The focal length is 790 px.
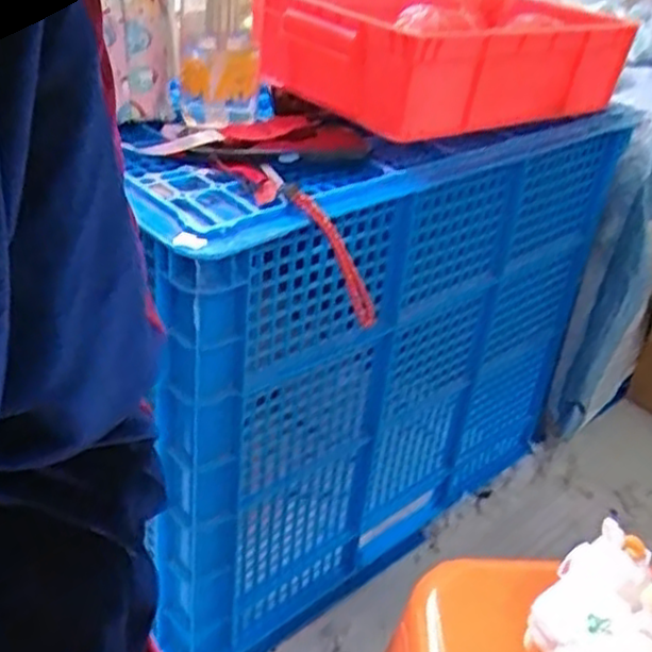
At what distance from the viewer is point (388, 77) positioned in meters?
0.69

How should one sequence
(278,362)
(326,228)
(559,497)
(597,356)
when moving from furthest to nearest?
(559,497)
(597,356)
(278,362)
(326,228)

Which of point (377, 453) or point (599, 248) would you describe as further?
point (599, 248)

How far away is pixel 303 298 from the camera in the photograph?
67.5 centimetres

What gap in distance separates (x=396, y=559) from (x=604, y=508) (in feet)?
1.18

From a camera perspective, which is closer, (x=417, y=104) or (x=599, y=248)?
(x=417, y=104)

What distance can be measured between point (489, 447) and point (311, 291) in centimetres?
52.6

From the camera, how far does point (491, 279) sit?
2.832 ft

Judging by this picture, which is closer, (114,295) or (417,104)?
(114,295)

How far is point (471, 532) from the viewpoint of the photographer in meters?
1.05

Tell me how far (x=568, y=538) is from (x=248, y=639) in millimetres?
493

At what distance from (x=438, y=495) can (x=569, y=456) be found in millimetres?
232

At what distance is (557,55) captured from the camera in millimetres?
763

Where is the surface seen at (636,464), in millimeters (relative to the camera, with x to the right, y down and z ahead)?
(540, 241, 1386)

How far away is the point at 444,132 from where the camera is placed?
28.39 inches

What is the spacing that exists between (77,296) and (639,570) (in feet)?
1.42

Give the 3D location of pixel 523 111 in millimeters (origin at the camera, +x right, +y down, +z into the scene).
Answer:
(196, -213, 785)

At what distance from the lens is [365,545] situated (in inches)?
38.35

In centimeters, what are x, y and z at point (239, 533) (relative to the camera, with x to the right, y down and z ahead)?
(-8.4, 20.2, 76.9)

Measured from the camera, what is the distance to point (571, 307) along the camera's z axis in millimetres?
1051

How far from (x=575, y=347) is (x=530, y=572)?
20.38 inches

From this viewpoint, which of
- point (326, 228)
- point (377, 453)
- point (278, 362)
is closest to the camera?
point (326, 228)

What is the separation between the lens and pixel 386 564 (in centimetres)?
98.7
